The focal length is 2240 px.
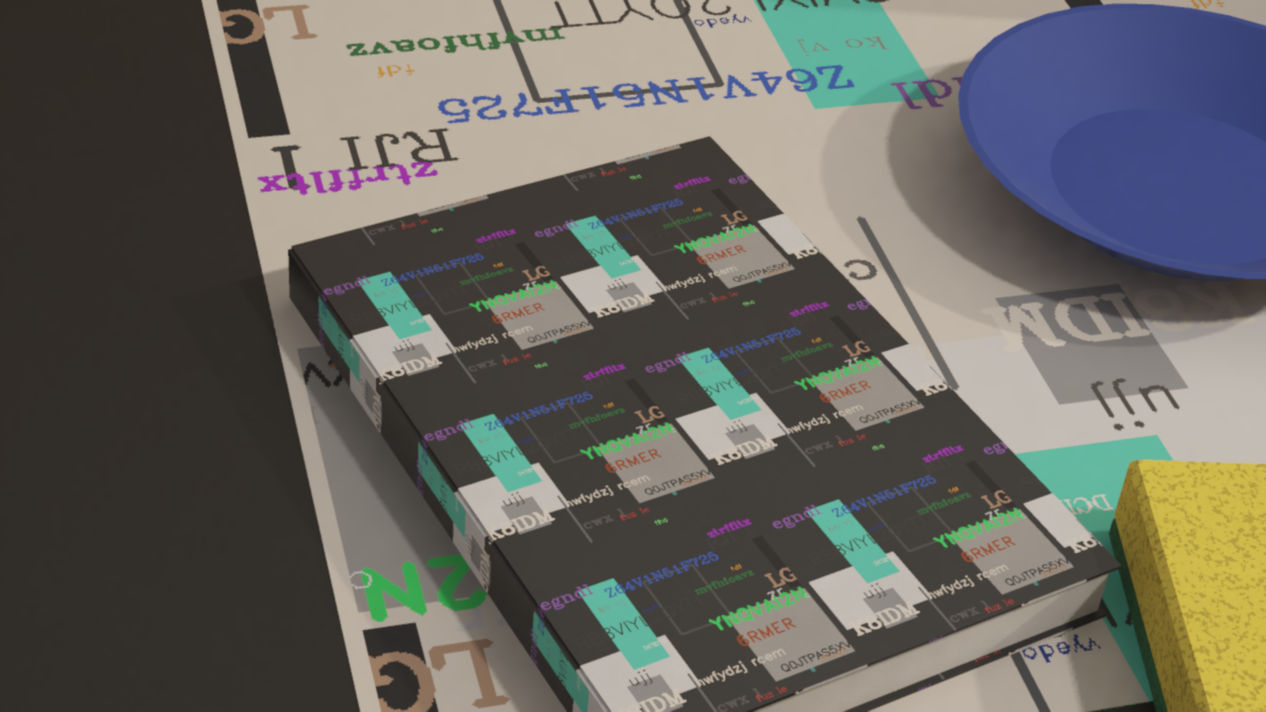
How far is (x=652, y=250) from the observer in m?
0.64

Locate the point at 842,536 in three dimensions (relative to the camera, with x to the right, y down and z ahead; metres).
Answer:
(0.052, 0.045, 0.554)

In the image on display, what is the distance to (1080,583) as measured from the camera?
1.801ft

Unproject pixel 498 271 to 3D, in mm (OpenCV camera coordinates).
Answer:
(-37, -24, 625)

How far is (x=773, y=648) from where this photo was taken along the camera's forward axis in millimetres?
524

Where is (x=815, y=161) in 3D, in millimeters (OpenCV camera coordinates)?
(58, -62, 709)

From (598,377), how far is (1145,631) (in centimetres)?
15.5

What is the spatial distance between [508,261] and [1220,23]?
0.897 feet

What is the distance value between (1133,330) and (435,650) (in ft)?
0.78

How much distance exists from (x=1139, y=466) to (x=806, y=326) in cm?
10.1

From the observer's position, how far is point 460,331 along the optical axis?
0.60 m

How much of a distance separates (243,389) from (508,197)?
9.9 cm

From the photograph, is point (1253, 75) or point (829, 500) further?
point (1253, 75)

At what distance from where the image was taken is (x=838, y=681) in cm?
52.4

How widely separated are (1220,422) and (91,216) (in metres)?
0.33

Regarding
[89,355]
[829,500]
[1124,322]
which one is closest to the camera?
[829,500]

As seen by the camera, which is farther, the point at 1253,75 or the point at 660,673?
the point at 1253,75

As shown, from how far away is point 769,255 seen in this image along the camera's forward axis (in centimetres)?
63.9

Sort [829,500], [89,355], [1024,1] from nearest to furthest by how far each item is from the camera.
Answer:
[829,500] → [89,355] → [1024,1]

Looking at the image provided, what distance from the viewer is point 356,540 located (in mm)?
567

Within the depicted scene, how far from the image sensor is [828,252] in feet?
2.21

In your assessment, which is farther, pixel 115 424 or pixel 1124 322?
pixel 1124 322

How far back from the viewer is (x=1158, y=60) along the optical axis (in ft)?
2.44
